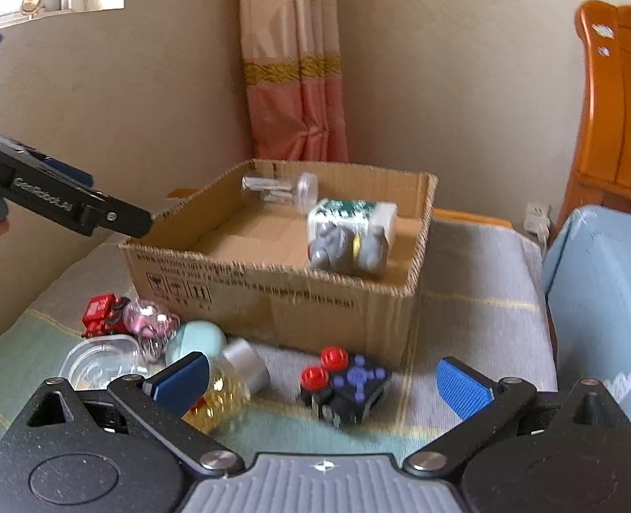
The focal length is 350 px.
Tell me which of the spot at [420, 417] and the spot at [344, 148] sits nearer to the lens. The spot at [420, 417].
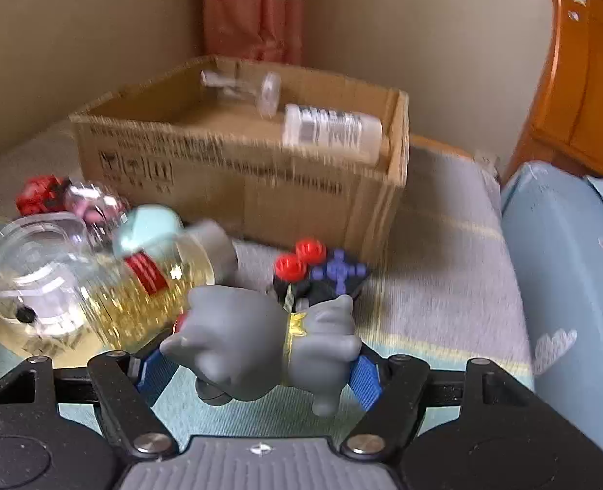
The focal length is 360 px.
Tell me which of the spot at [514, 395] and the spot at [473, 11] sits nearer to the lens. The spot at [514, 395].
